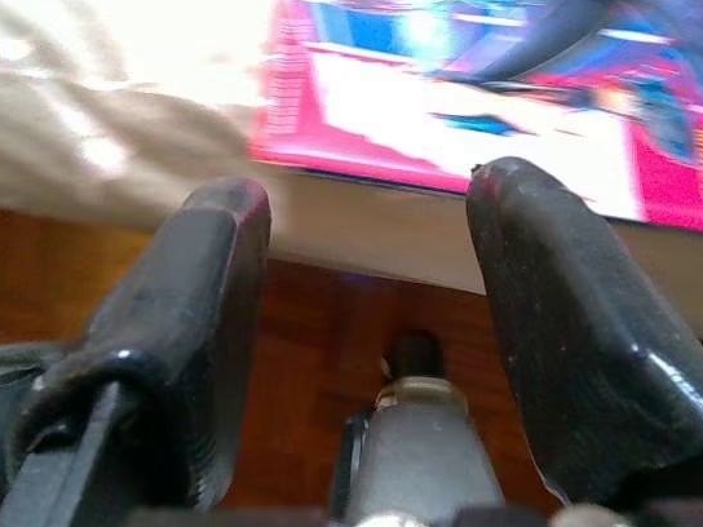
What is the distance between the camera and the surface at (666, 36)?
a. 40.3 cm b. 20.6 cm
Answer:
b.
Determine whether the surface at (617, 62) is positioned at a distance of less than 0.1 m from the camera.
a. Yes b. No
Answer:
b.
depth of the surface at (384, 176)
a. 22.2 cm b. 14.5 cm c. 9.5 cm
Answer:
a.
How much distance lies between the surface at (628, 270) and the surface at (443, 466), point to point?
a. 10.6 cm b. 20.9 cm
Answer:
b.
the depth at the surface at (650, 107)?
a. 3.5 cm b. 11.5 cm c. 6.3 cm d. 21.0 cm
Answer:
d.
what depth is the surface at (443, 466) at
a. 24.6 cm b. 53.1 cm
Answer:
a.
